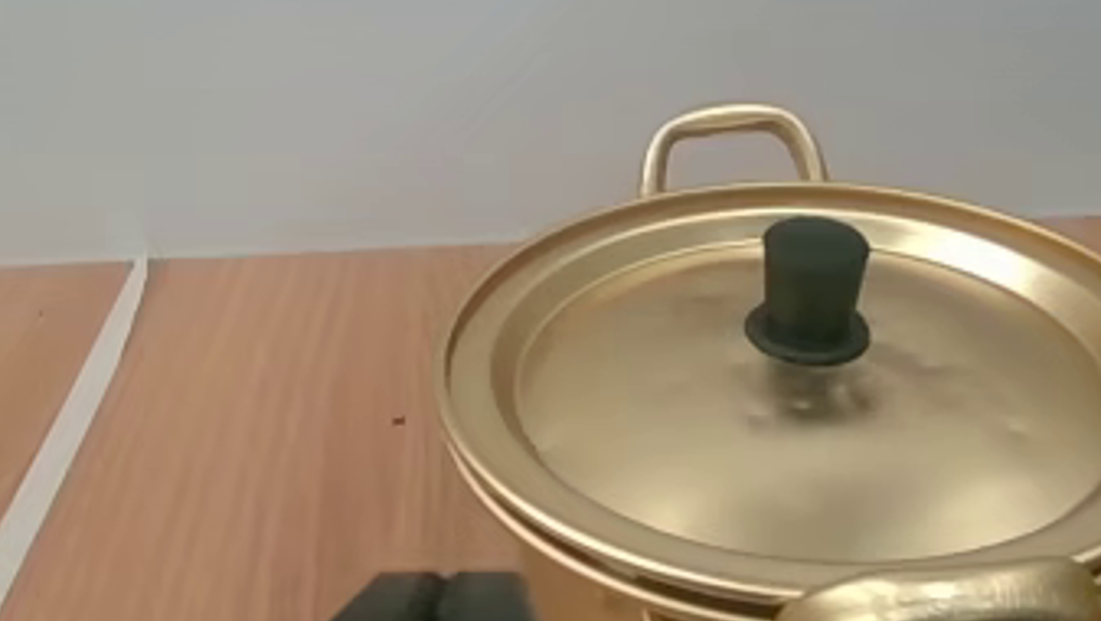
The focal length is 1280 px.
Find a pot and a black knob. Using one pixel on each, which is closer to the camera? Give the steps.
Pot: pixel (824, 511), depth ≈ 24.2 cm
Black knob: pixel (808, 289), depth ≈ 27.4 cm
Compare the depths: 24.2 < 27.4
Closer: pot
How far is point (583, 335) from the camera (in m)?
0.31
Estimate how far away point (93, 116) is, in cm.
47.3
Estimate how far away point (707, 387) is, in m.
0.28
